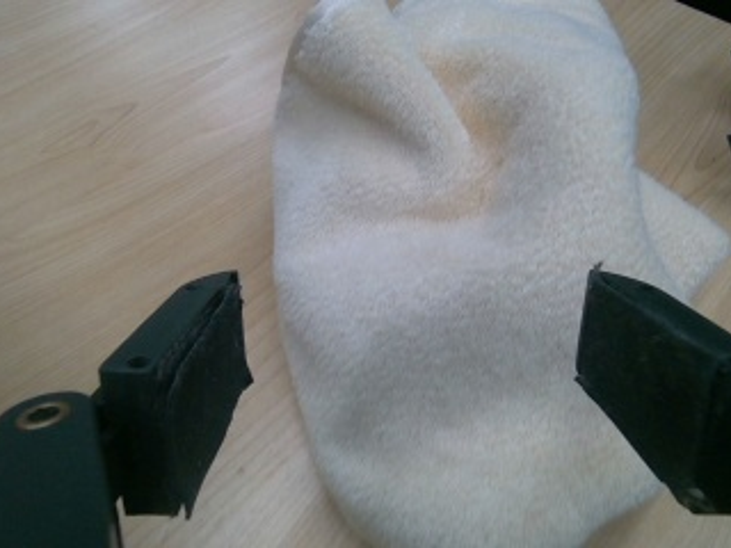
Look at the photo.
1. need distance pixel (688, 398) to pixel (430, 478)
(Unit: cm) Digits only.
11.3
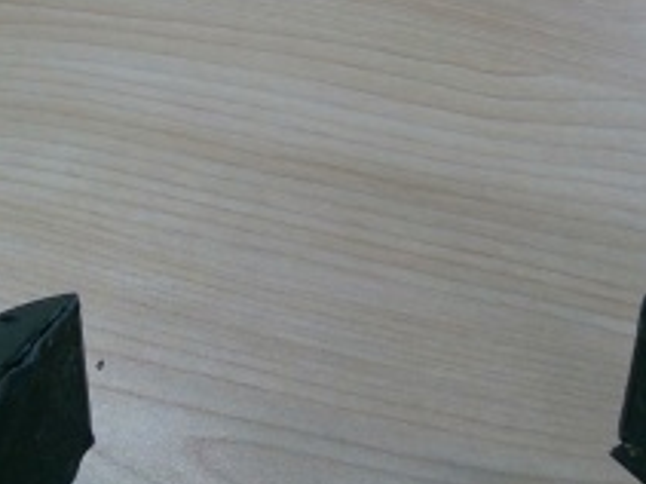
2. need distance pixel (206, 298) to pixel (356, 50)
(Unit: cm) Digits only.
9.2
